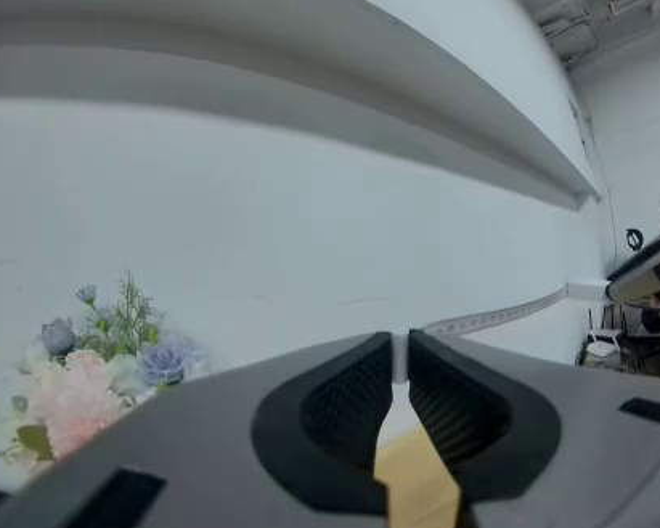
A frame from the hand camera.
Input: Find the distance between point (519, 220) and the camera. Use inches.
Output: Somewhere near 28.0 inches.
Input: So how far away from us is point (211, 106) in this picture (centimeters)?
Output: Estimated at 31.0 centimeters.
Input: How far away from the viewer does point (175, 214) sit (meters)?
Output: I'd say 0.304 meters.
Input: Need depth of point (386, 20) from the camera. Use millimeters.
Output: It's 253 millimeters away.
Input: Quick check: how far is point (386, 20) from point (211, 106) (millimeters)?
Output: Estimated: 303 millimeters.
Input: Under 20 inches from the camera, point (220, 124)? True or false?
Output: true
